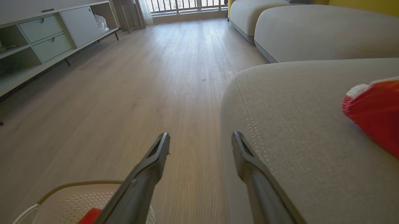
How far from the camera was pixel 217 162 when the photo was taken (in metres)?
0.588

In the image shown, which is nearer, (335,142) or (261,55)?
(335,142)

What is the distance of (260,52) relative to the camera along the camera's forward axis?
127.7 centimetres

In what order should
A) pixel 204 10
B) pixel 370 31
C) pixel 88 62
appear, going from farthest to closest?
pixel 204 10 → pixel 88 62 → pixel 370 31

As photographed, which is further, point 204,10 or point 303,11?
point 204,10

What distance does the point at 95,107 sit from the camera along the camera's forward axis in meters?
0.954

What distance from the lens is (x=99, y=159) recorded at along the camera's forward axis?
2.109ft

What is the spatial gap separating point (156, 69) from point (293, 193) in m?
1.351

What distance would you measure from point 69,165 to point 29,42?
1.098 m

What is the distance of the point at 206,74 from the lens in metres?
1.172

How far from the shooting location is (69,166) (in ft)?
2.073

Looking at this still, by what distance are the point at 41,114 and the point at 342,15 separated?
1.782 meters

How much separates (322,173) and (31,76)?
1.655 m

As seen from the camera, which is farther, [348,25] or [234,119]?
[348,25]

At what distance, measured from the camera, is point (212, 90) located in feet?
3.224

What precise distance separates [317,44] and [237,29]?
4.724 ft

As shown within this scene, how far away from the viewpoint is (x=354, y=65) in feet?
1.006

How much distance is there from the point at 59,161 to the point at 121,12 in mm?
2836

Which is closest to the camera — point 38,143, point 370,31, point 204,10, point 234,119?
point 234,119

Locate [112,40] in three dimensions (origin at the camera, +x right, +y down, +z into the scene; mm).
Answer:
(-1333, -1112, 2347)

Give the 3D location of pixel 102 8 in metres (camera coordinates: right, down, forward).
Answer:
(-1.287, -1.383, 1.997)

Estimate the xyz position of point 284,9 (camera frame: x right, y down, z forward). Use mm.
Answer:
(594, -715, 1050)

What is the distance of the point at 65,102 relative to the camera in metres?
1.044
